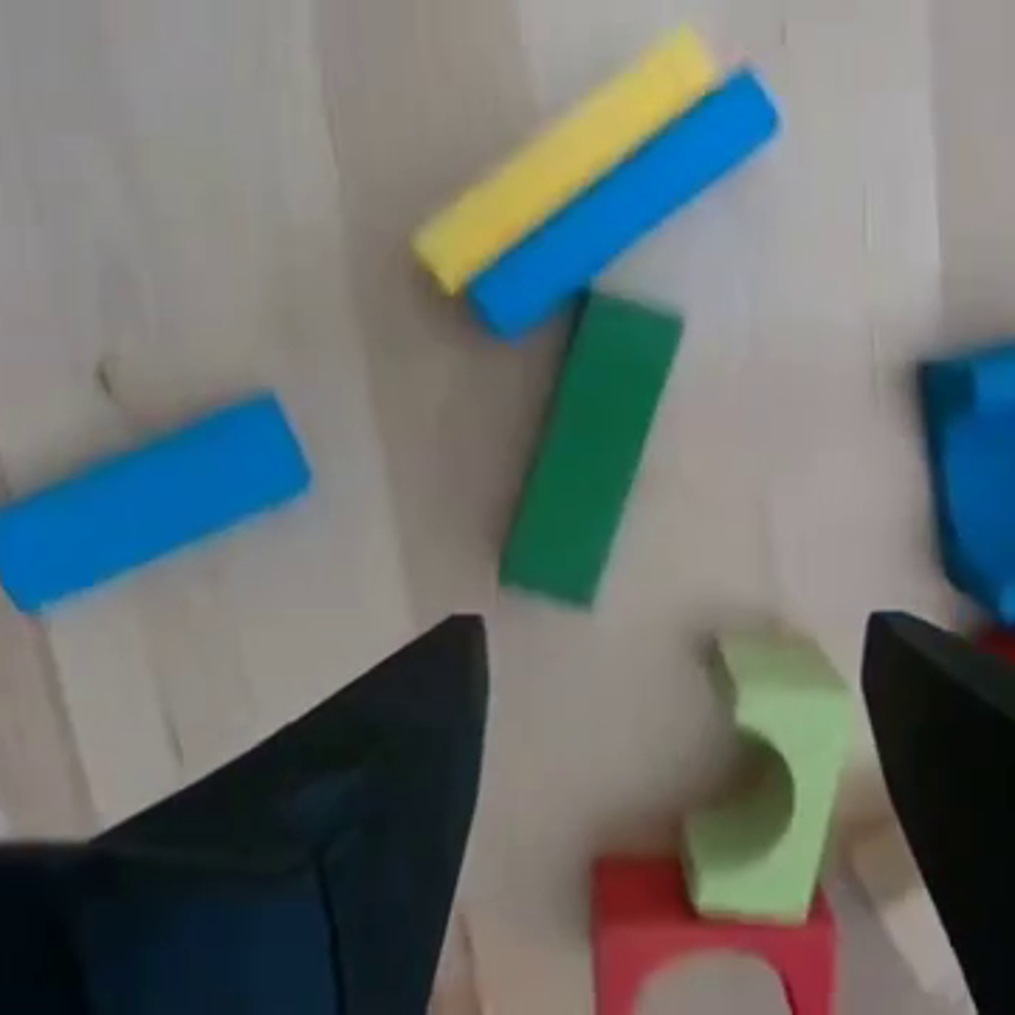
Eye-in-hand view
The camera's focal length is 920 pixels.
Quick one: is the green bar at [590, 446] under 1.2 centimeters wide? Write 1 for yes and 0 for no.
0
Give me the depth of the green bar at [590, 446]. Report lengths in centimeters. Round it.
21 centimeters.
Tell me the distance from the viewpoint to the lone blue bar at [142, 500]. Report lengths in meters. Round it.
0.21 meters.
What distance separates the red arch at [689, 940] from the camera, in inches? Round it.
9 inches.
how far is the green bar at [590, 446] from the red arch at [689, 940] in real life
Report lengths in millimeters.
124 millimeters.
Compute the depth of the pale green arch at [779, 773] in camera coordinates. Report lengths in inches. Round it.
9 inches.
